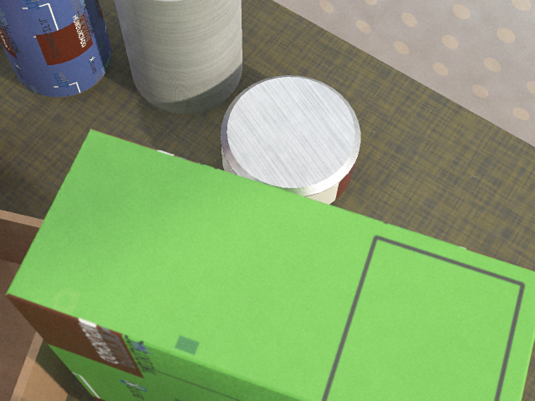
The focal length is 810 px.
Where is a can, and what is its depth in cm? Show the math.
Position in the image: (292, 137)
Endpoints: (226, 111), (357, 153)
Size in pixels = √((357 − 226)² + (153 − 111)²) = 138 px
Physical size ≈ 8.4 cm
Distance from the camera = focal length × physical size ÷ size in pixels = 810 × 8.4 ÷ 138 = 49.3 cm
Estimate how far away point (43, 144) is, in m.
0.521
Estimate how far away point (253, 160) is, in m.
0.479
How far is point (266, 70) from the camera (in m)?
0.548
